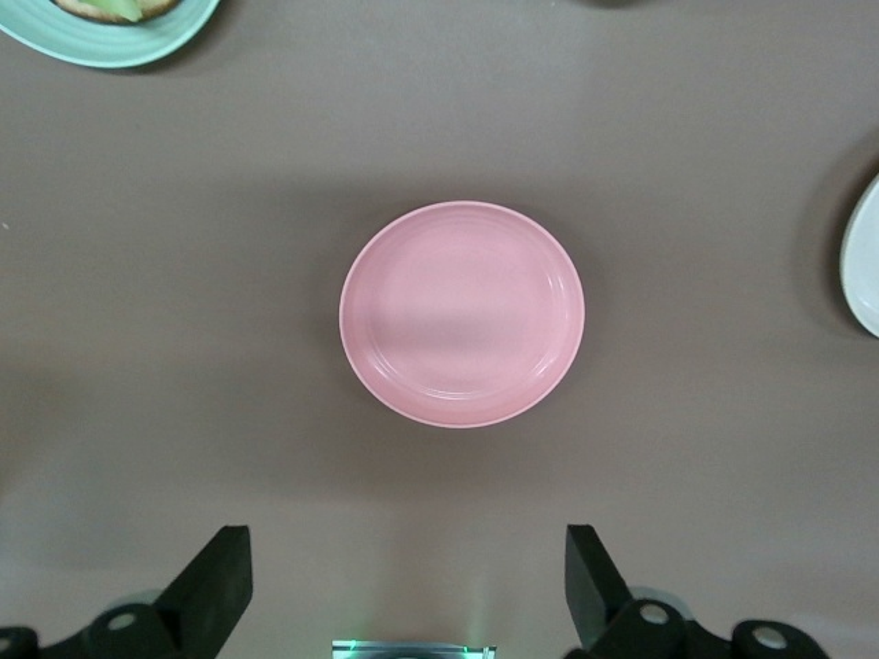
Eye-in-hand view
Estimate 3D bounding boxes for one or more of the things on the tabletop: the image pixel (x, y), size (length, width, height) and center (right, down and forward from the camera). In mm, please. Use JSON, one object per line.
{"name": "pink plate", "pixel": [458, 315], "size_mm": [192, 190, 19], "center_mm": [18, -9, 444]}

